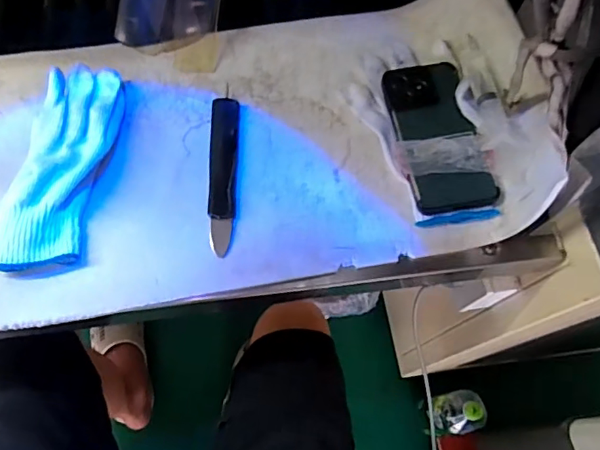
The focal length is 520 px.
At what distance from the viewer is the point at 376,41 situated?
591 millimetres

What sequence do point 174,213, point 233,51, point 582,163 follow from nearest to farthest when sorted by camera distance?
point 582,163 → point 174,213 → point 233,51

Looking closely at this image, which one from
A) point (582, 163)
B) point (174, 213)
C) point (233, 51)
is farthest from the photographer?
point (233, 51)

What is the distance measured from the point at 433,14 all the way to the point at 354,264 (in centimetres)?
30.8

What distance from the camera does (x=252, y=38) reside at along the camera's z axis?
23.09 inches

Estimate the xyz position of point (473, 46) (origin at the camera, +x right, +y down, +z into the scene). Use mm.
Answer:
(184, -190, 564)

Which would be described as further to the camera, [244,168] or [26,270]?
[244,168]

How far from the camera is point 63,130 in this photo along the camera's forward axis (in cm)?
48.3

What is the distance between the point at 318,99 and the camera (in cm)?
56.0

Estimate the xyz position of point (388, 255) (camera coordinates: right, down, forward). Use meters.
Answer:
(0.084, 0.029, 0.500)

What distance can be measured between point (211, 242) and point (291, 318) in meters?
0.23

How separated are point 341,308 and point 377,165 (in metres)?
0.53

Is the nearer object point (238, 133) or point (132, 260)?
point (132, 260)

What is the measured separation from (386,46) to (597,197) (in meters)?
0.27

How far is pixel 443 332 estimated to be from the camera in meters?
0.84

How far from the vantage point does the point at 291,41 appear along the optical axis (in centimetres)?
59.1

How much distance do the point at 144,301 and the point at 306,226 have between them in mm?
168

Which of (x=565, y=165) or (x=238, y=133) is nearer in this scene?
(x=565, y=165)

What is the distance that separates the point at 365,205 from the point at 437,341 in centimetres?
44.0

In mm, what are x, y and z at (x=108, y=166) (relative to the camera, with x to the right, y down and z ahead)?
(-193, -59, 509)

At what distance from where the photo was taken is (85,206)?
0.48 m

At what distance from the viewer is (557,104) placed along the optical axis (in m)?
0.42

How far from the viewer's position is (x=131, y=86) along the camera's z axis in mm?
544
